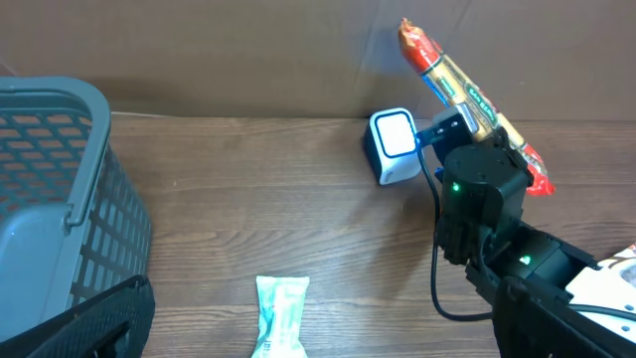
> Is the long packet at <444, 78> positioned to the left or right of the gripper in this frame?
Right
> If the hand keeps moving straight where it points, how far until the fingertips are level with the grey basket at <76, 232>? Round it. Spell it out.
Seventeen centimetres
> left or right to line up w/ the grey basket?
Left
